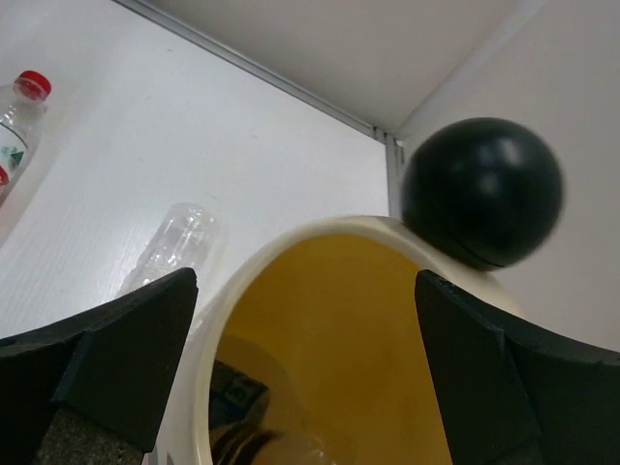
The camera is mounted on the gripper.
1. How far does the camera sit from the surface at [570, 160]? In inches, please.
about 18.8 inches
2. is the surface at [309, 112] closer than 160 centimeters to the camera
yes
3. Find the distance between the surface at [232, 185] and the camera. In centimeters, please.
about 55.9 centimeters
